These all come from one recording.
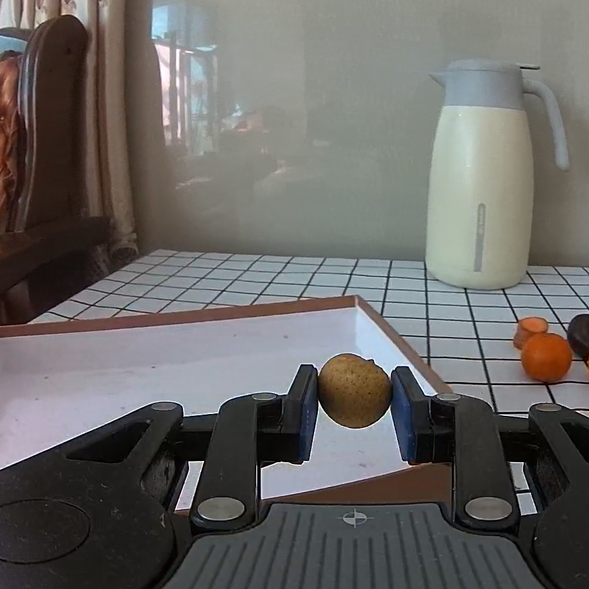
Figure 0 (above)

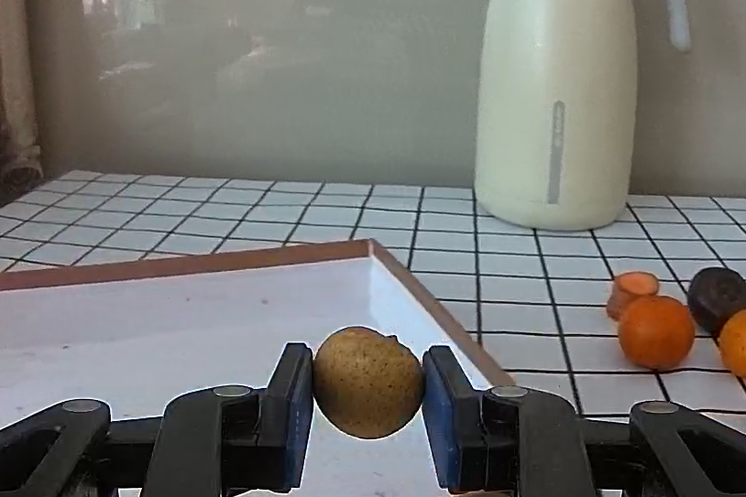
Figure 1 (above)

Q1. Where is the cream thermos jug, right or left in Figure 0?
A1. right

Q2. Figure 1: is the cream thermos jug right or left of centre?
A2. right

